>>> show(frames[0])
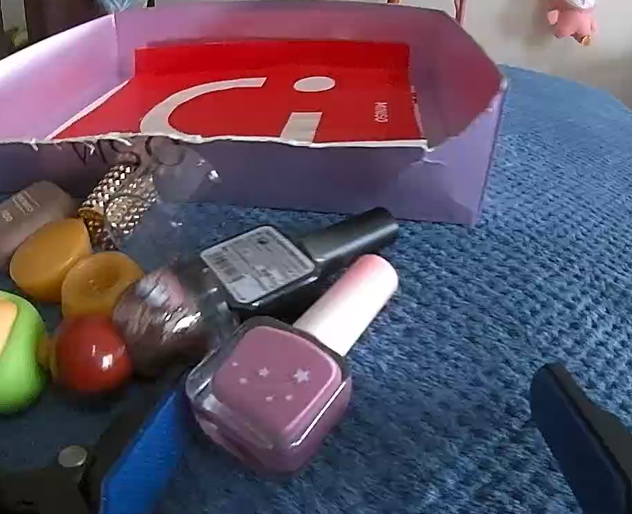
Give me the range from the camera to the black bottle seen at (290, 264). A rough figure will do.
13 cm

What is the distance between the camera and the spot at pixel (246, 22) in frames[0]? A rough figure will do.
33 cm

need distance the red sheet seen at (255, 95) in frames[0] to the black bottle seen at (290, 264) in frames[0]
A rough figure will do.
22 cm

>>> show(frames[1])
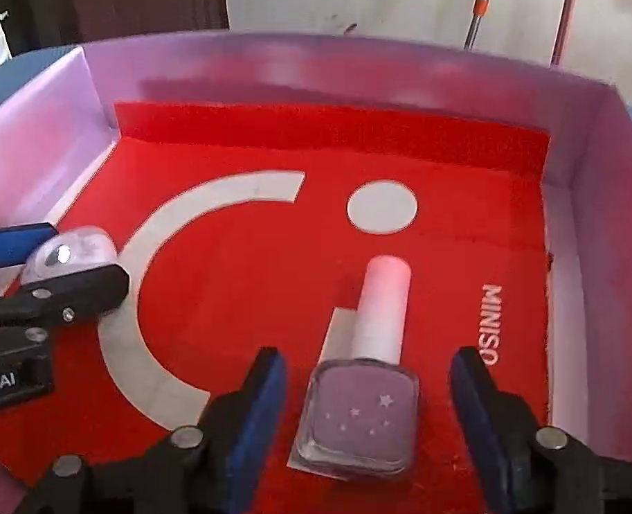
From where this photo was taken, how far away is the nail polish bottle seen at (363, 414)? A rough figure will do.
12 cm

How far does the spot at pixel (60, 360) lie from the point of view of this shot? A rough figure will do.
16 cm

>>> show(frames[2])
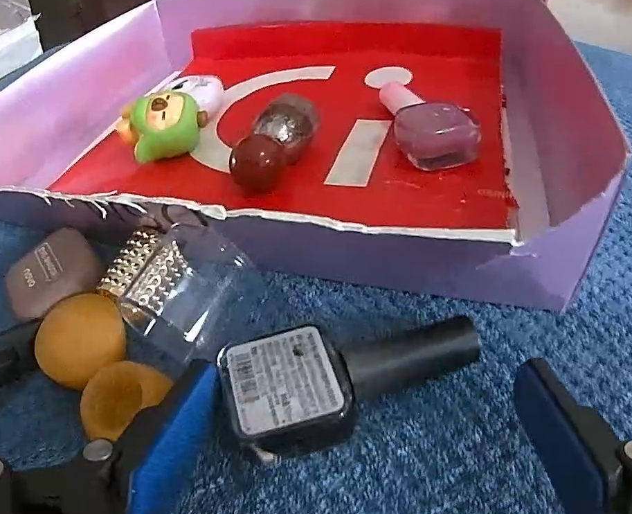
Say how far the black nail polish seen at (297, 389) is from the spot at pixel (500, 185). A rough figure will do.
13 cm

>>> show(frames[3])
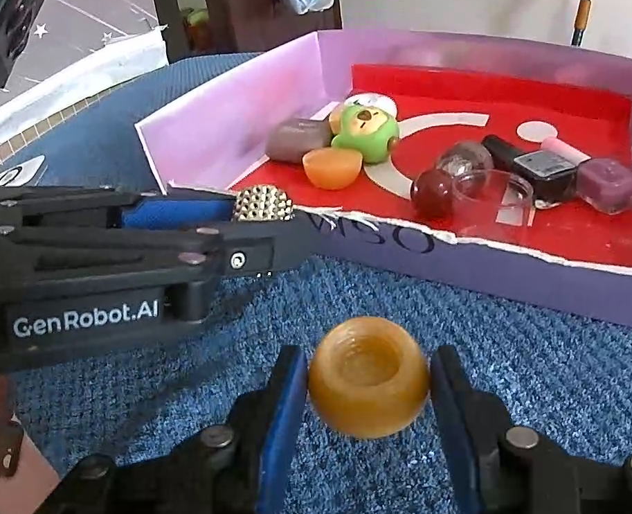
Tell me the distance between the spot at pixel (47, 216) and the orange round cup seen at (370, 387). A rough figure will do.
13 cm

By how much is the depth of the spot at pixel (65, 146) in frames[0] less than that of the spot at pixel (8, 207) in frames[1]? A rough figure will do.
4 cm

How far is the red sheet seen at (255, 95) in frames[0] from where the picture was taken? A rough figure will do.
31 cm

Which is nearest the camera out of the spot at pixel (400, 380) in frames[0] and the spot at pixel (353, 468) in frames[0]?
the spot at pixel (353, 468) in frames[0]

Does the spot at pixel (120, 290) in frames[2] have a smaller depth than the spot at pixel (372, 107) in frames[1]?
yes

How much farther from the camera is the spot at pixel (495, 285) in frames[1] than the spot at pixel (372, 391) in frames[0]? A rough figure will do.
4 cm

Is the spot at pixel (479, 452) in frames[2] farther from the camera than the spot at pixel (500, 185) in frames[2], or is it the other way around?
the spot at pixel (500, 185) in frames[2]

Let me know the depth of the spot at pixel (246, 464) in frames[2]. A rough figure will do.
11 cm

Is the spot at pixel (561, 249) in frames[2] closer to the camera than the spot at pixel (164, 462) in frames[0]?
no

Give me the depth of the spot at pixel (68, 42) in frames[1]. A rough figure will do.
61 cm

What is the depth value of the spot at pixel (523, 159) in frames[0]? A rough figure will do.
24 cm

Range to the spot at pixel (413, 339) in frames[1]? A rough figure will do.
15 cm

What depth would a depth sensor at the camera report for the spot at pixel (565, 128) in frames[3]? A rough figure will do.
28 cm

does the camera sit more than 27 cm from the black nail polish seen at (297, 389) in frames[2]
no

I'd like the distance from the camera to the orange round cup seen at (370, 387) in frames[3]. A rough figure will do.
11 cm

